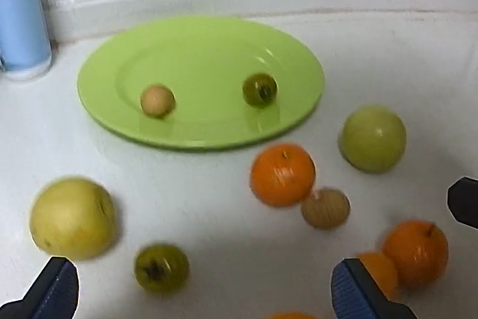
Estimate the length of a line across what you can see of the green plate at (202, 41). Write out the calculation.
Actual span ~ 21.6 cm
Edges: (76, 83), (324, 83)
Apparent span = 324 - 76 = 248 px
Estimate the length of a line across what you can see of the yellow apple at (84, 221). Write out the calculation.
Actual span ~ 5.2 cm
Edges: (32, 204), (119, 233)
Apparent span = sqrt((119 - 32)**2 + (233 - 204)**2) = 92 px
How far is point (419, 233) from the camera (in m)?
0.19
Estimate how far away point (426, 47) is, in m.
0.44
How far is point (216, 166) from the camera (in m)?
0.29
